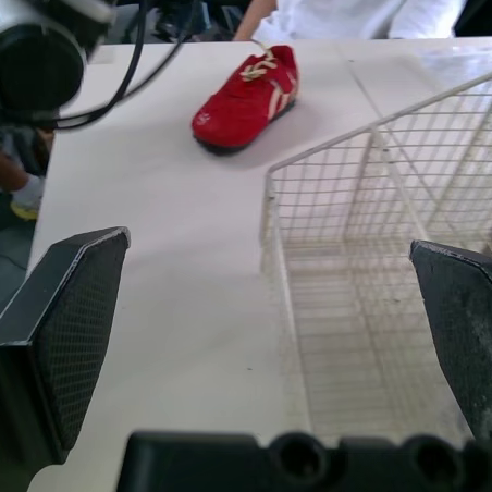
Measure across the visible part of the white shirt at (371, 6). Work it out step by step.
Actual span ≈ 45.7 cm
Opposite edges: (249, 6), (463, 6)
Span in the image = 463 - 249 = 214 px
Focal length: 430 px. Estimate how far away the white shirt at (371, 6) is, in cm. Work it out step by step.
Distance from the camera = focal length × actual span / span in the image = 430 × 45.7 / 214 = 91.8 cm
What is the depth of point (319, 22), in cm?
90.7
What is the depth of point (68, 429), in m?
0.068
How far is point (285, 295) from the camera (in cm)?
22.0
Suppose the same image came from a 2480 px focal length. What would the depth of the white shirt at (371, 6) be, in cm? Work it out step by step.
Distance from the camera = focal length × actual span / span in the image = 2480 × 45.7 / 214 = 529.6 cm
